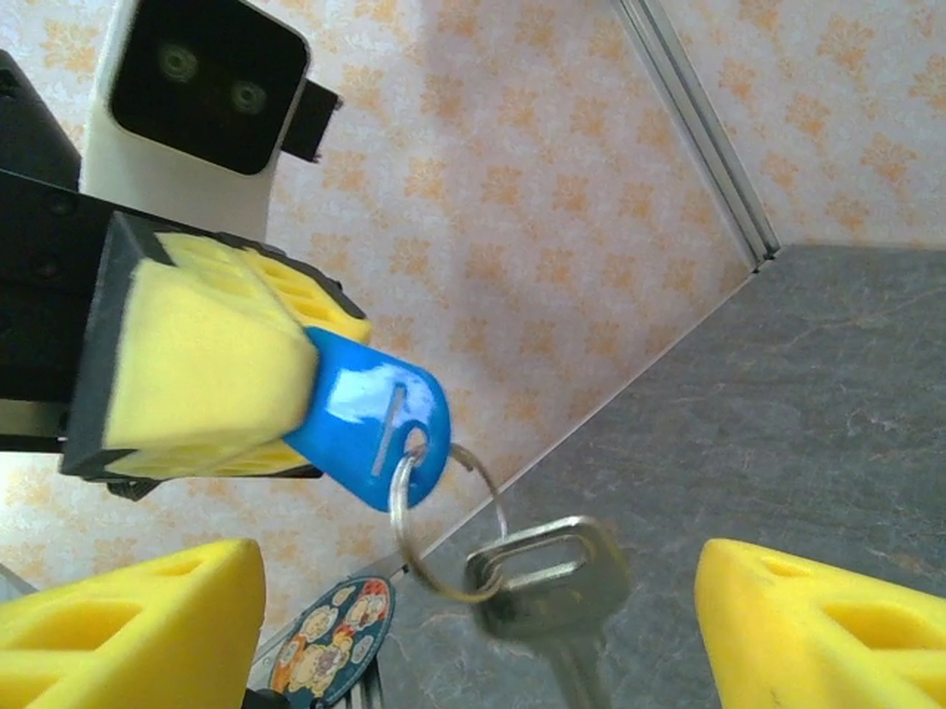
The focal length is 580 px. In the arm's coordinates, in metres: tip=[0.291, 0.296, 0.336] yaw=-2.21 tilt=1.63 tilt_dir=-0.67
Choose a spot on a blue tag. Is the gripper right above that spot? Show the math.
Blue tag: pixel (364, 421)
Going straight down, the gripper lands at: (481, 566)
Error right in the image ≈ -0.002 m
Error up in the image ≈ 0.006 m
Image right, in the arm's axes = (cos(yaw), sin(yaw)) = (cos(-2.21), sin(-2.21)) = (-0.597, -0.803)
Image up, in the arm's axes = (-sin(yaw), cos(yaw)) = (0.803, -0.597)
Move = error right * image right + error up * image up = -0.002 * (-0.597, -0.803) + 0.006 * (0.803, -0.597) = (0.006, -0.002) m
Goal = tip + move = (0.291, 0.296) + (0.006, -0.002) = (0.297, 0.294) m
Distance to move = sqrt(0.006^2 + (-0.002)^2) = 0.006 m
Lined up (within 0.02 m)? 0.006 < 0.02, so yes
